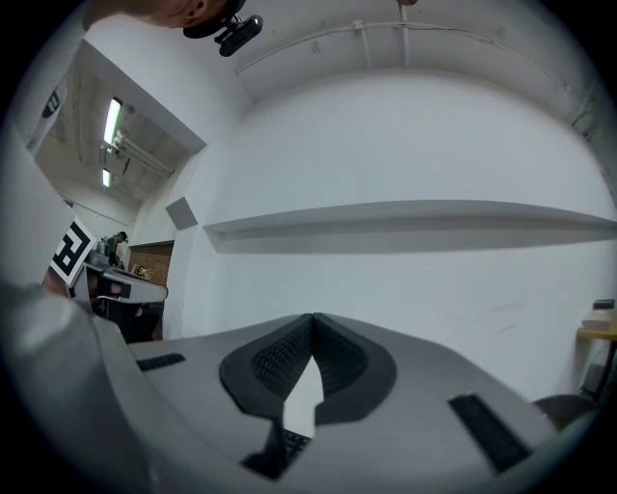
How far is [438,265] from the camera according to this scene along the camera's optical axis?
1.549ft

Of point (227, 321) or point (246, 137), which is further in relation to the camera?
point (246, 137)

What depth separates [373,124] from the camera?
0.583 metres

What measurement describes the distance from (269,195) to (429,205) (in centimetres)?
67.8

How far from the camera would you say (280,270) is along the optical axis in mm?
725

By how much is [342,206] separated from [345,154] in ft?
0.873

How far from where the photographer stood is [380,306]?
20.37 inches

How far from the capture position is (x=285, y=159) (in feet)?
2.328

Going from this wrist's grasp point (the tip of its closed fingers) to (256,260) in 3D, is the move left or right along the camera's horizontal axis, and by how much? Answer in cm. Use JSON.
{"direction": "left", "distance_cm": 29.9}

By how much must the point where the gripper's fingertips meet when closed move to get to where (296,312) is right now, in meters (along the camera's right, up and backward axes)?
(-0.059, -0.266, -0.527)

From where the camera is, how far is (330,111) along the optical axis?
2.413ft

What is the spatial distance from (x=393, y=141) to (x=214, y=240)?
1.224 metres

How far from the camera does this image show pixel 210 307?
0.840 metres

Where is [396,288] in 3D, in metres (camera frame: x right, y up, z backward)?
(0.340, -0.182, -0.513)

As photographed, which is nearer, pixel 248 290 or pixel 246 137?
pixel 248 290

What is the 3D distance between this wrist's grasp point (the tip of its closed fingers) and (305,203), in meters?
0.519

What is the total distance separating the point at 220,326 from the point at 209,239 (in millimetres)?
589

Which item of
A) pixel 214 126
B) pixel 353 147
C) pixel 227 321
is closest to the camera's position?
pixel 353 147

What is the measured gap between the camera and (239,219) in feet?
2.321

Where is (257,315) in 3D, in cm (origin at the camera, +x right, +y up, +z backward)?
(-27.9, -38.0, -69.7)

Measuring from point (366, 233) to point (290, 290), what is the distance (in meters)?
0.441

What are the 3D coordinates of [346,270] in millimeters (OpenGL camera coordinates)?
(154, -118, -608)

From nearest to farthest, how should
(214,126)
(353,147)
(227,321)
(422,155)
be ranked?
(422,155) < (353,147) < (227,321) < (214,126)

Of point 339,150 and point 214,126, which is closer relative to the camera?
point 339,150

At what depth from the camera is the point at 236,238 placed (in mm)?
909

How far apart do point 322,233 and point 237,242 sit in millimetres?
573

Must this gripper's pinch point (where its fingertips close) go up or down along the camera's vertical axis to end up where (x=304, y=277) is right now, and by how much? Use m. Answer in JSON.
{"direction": "down", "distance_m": 0.107}
